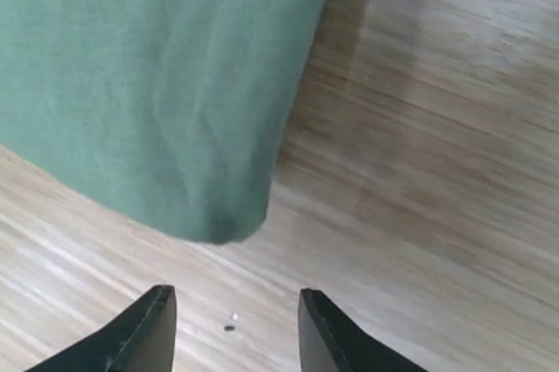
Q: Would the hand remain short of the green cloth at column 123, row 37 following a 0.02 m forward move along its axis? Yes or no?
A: yes
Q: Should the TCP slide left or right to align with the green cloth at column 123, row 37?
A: left
